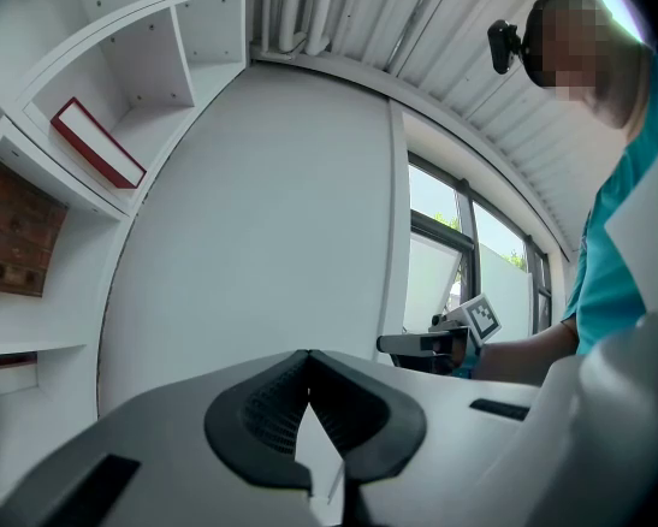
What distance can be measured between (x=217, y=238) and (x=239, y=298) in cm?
23.7

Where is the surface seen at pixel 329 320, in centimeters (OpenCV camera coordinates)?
(0.2, 20.7, 64.1)

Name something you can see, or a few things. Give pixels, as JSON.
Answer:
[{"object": "window", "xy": [452, 260]}]

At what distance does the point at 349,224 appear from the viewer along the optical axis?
0.744 meters

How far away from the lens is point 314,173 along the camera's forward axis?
0.748 meters

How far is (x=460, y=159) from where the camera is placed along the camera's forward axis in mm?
1328

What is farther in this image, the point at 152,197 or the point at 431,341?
the point at 152,197

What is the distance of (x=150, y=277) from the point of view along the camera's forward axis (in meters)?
0.478

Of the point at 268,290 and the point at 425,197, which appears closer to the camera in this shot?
the point at 268,290

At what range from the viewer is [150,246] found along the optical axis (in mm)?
494

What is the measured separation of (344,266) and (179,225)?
656 millimetres

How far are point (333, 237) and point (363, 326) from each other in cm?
36.5

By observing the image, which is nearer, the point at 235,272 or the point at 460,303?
the point at 235,272

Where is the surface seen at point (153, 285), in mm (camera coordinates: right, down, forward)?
(-625, 81, 476)

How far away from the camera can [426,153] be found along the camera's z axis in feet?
4.525

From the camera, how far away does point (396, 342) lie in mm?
242

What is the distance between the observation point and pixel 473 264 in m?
1.282

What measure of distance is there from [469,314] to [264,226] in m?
0.642
